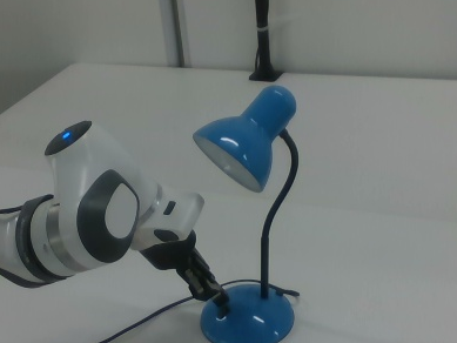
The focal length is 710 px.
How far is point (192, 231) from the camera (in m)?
0.96
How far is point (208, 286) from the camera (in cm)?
95.5
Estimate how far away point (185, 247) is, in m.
0.95
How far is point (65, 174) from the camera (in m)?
0.82
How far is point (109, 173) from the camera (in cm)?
83.6
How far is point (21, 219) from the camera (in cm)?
84.5
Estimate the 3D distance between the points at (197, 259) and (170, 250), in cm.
5.7
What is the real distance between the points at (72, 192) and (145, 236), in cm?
13.3
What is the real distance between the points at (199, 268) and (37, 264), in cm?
24.6
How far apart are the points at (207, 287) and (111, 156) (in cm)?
22.8
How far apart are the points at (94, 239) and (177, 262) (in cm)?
18.6
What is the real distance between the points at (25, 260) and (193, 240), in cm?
23.4
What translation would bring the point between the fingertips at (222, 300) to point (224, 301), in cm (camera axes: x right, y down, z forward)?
0.2, 0.0, -1.8
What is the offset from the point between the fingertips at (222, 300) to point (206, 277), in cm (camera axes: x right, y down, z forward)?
-2.6, -3.7, -5.3
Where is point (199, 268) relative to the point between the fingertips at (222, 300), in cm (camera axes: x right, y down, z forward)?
-3.6, -5.1, -6.9
